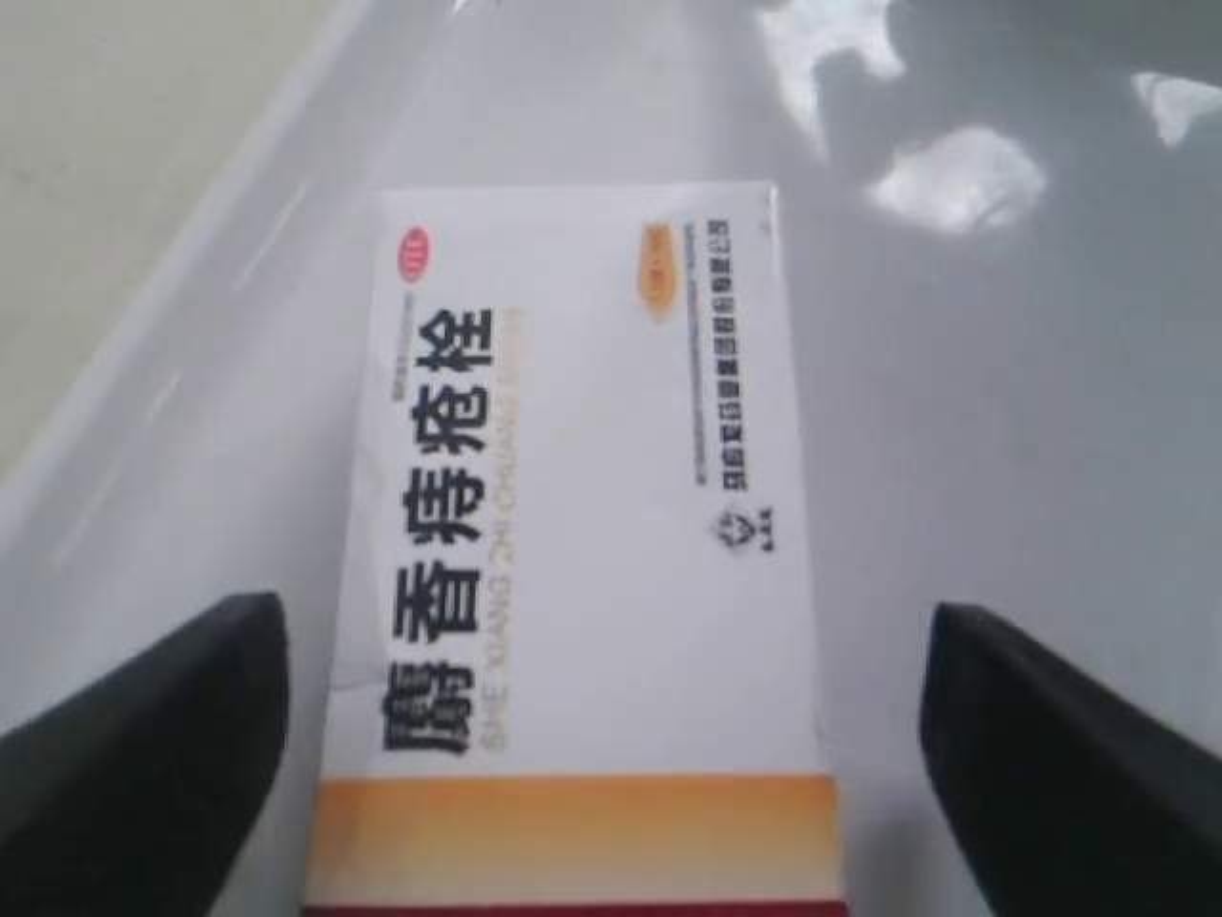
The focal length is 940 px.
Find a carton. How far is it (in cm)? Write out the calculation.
Location: (575, 554)
Edge pixels: (348, 550), (808, 550)
Size in the image = 808 - 348 = 460 px
True size ~ 5.7 cm
Depth = focal length * true size / size in the image = 940 * 5.7 / 460 = 11.6 cm
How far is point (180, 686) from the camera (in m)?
0.089
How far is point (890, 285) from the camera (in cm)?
17.0
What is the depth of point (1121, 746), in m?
0.083
